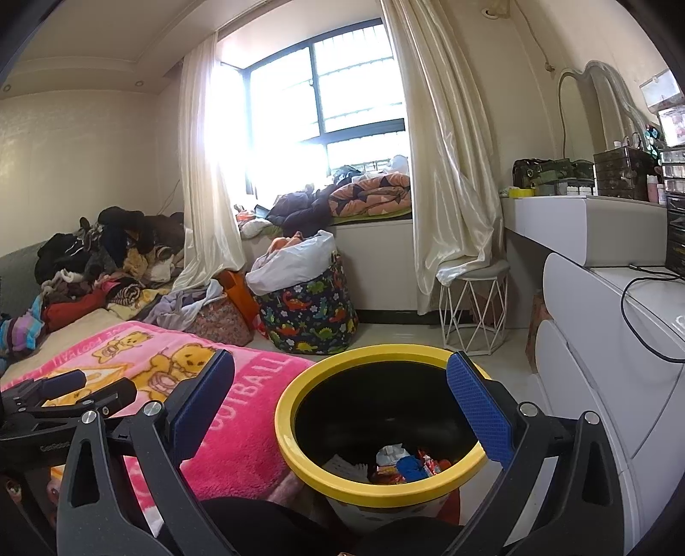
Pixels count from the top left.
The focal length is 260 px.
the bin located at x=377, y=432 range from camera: 0.41 meters
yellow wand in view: no
